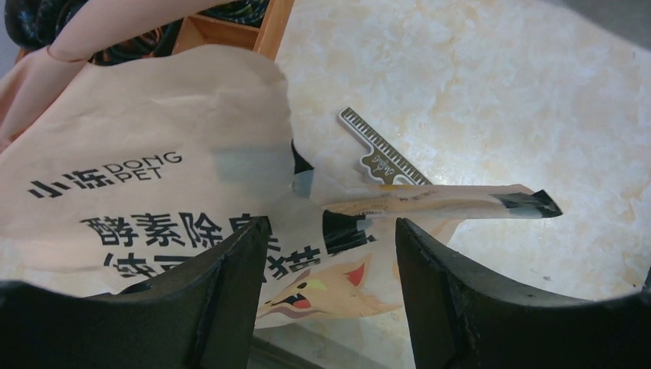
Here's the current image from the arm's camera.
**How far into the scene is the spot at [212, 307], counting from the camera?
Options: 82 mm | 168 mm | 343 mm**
82 mm

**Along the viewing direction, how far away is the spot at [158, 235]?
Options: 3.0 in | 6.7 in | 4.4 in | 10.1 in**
6.7 in

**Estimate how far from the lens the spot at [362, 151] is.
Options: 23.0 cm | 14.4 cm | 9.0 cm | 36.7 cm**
36.7 cm

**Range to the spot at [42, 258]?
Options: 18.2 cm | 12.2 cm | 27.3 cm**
18.2 cm

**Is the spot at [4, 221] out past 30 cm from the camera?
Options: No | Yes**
No

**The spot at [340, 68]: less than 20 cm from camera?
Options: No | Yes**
No

